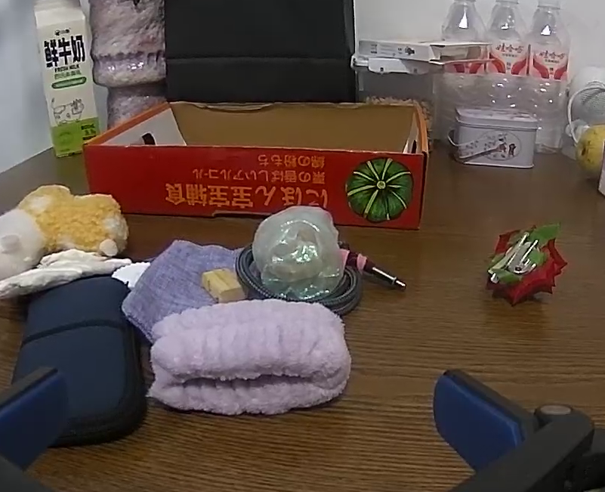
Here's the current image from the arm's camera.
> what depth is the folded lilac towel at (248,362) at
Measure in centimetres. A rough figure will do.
26 cm
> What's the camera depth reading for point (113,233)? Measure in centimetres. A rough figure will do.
42 cm
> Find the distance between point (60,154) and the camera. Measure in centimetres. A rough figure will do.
75 cm
